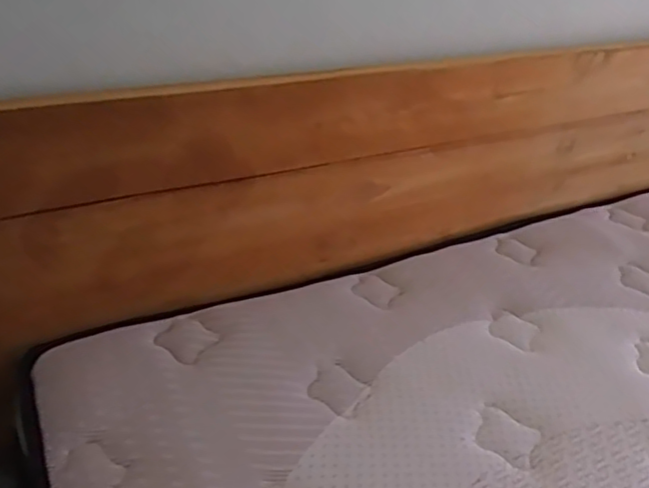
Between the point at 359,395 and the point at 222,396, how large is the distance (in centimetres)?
15.9

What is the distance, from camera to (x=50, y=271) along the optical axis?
815mm

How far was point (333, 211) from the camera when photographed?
939 mm

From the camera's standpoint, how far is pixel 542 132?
1.04 metres

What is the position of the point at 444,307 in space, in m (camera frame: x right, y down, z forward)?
(0.170, 0.090, 0.886)

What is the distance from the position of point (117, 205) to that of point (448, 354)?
17.68 inches

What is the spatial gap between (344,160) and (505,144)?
0.950 ft

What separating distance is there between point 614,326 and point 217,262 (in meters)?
0.56

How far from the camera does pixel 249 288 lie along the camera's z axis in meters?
0.95

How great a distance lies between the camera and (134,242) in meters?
0.84

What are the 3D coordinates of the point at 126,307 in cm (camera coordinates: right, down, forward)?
(-26.4, 8.6, 89.0)

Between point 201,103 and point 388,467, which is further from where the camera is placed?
point 201,103

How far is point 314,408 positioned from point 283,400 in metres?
0.04

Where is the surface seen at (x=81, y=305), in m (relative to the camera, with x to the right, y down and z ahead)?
(-0.310, 0.080, 0.858)

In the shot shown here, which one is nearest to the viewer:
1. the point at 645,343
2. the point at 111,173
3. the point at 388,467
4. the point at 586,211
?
the point at 388,467

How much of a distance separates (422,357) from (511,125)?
427mm

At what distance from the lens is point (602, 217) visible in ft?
3.67

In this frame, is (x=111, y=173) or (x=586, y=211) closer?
(x=111, y=173)

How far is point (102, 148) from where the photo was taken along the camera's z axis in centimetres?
72.9

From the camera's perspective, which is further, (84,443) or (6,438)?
(6,438)

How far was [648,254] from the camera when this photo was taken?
1024 millimetres

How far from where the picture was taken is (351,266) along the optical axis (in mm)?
994

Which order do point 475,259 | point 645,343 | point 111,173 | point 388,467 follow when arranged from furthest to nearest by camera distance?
point 475,259, point 645,343, point 111,173, point 388,467
